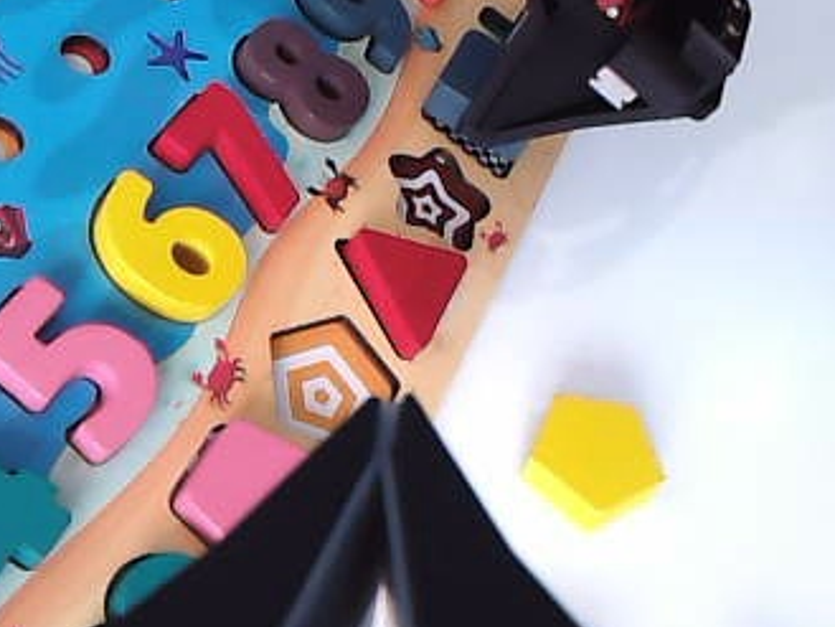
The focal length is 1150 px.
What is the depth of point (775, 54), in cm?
46.4
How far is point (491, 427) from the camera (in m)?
0.314
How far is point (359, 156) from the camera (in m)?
0.341
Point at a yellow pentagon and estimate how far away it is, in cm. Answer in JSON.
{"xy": [592, 460], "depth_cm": 30.5}
